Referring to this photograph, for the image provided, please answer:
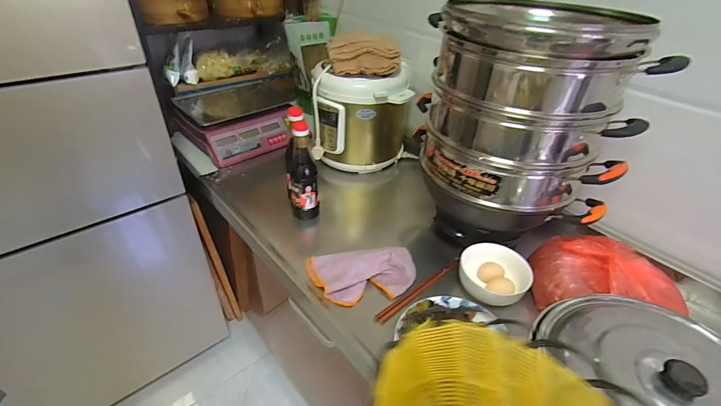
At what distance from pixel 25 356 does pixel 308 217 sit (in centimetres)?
102.4

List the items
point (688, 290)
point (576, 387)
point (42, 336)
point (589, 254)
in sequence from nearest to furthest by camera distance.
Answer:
point (576, 387) → point (589, 254) → point (688, 290) → point (42, 336)

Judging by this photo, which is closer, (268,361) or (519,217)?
(519,217)

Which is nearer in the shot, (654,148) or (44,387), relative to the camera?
(654,148)

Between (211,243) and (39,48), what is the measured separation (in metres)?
1.44

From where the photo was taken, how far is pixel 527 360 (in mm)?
324

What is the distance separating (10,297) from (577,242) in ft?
4.71

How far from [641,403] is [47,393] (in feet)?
5.15

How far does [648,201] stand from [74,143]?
197.2 cm

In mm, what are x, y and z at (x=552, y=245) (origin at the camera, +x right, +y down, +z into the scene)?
(380, 84, 697)

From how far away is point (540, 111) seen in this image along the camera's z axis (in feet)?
1.93

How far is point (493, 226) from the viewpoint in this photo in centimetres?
68.5

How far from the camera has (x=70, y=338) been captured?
45.30 inches

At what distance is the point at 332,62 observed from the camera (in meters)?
0.88

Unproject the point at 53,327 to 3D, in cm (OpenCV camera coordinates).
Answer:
(-96.1, 39.0, 110.3)

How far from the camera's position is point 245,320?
148.5cm

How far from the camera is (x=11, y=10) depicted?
1547 millimetres

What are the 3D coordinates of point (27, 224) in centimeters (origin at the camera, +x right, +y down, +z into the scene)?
(-132.5, 8.7, 140.5)

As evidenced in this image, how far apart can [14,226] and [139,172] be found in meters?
0.57

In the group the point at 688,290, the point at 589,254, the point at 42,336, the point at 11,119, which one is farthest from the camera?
the point at 11,119

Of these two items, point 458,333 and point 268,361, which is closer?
point 458,333

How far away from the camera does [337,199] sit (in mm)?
1079

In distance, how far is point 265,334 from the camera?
1505 mm
